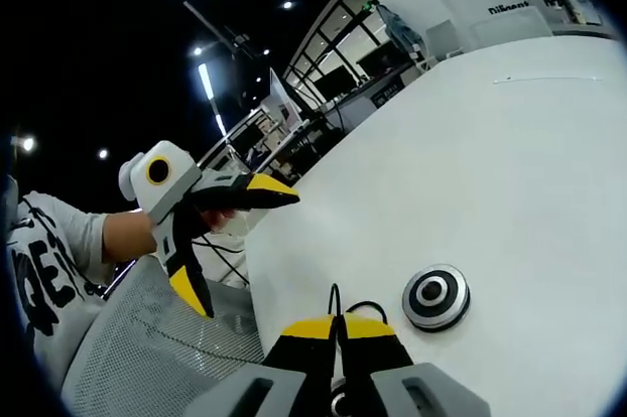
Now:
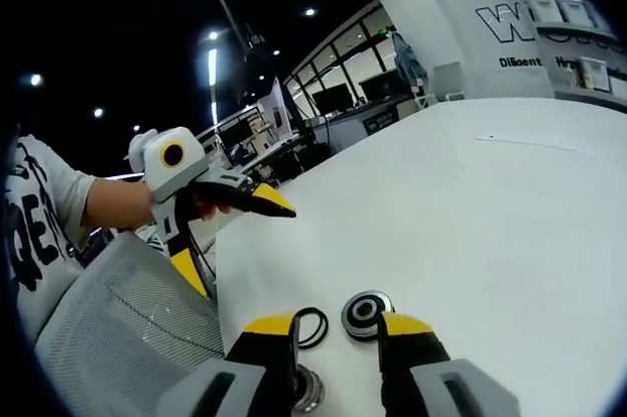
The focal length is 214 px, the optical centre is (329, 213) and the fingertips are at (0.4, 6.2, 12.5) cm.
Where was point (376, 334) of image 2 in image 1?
[450, 322]
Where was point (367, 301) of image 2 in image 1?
[433, 279]
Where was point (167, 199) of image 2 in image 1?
[165, 218]
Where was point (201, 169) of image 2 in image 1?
[193, 179]
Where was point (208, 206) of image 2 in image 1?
[213, 215]
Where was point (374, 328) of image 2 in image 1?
[448, 315]
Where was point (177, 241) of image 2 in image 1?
[177, 259]
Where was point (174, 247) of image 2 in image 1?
[173, 266]
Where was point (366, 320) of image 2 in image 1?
[435, 306]
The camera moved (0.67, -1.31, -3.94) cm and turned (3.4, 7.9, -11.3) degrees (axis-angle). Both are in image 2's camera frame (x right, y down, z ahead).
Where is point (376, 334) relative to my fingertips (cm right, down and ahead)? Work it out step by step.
Same point in image 1: (450, 322)
Lens distortion: too large to triangulate
Estimated depth ≈ 13.8 cm
Right of the camera ≈ 3.4 cm
Down from the camera ≈ 9.0 cm
From the fingertips = (right, down, depth) − fingertips = (3.4, 9.0, 13.8) − (0.4, 6.2, 12.5) = (3.0, 2.8, 1.3) cm
Between the fingers? no
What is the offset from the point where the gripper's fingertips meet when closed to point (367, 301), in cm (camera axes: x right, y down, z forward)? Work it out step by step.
Same point in image 1: (433, 279)
Lens distortion: too large to triangulate
Estimated depth ≈ 15.8 cm
Right of the camera ≈ 3.0 cm
Down from the camera ≈ 7.0 cm
From the fingertips = (right, down, depth) − fingertips = (3.0, 7.0, 15.8) − (0.4, 6.2, 12.5) = (2.6, 0.8, 3.3) cm
Between the fingers? no
